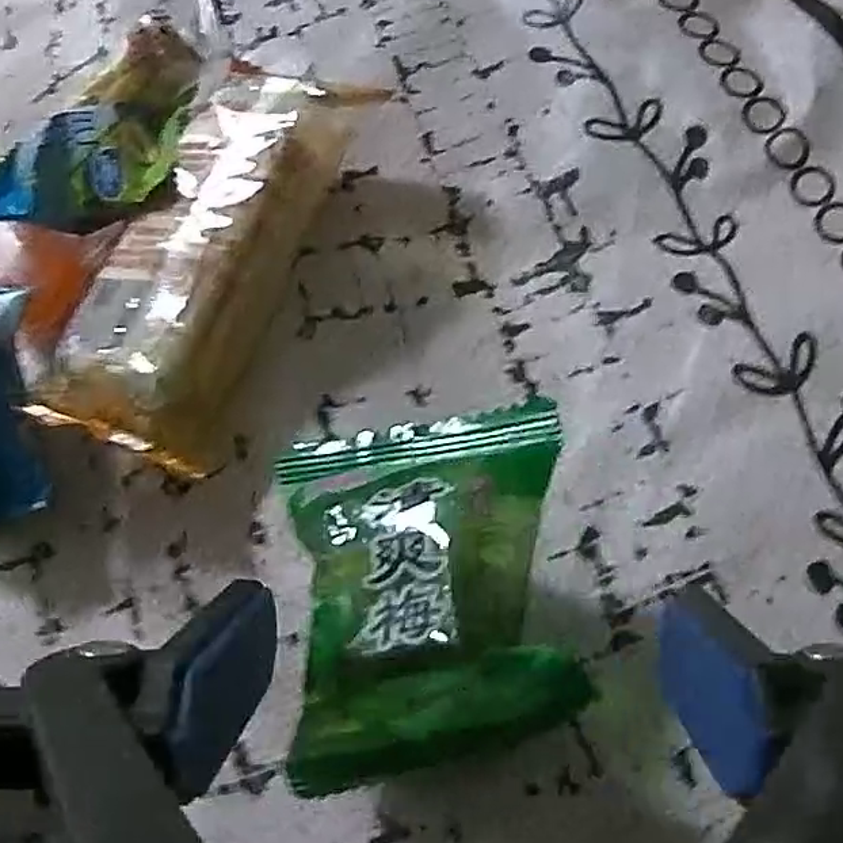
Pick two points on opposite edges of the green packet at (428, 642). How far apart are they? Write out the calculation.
True span: about 4.9 cm
Endpoints: (402, 425), (443, 761)
Apparent span = sqrt((443 - 402)^2 + (761 - 425)^2) = 338 px
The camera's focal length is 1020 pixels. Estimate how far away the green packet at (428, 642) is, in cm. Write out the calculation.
Distance from the camera = focal length * true span / apparent span = 1020 * 4.9 / 338 = 14.8 cm
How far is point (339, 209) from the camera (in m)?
0.241
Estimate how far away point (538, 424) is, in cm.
14.8
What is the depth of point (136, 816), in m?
0.065
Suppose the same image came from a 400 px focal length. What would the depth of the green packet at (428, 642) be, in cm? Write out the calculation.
Distance from the camera = focal length * true span / apparent span = 400 * 4.9 / 338 = 5.8 cm
